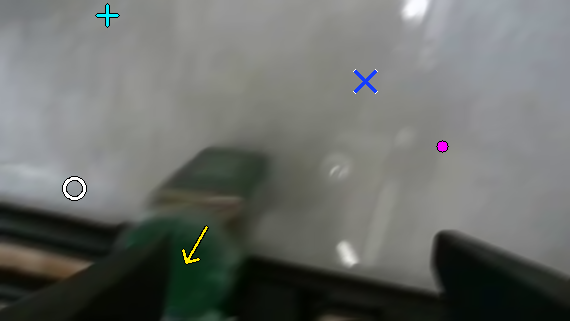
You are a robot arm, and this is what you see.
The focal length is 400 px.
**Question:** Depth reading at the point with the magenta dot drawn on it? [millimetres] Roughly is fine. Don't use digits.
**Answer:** two hundred thirty-three millimetres

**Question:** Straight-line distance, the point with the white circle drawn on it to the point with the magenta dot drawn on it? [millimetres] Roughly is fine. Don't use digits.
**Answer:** two hundred forty-two millimetres

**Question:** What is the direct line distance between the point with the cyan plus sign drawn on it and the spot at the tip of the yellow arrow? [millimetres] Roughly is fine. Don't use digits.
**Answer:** one hundred sixty-five millimetres

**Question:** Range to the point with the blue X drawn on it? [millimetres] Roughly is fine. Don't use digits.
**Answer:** two hundred twenty-eight millimetres

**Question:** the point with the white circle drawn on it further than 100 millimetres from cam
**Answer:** yep

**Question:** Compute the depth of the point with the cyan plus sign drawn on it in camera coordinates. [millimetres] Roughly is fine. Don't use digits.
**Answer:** two hundred thirty-two millimetres

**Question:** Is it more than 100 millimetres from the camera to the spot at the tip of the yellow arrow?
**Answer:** yep

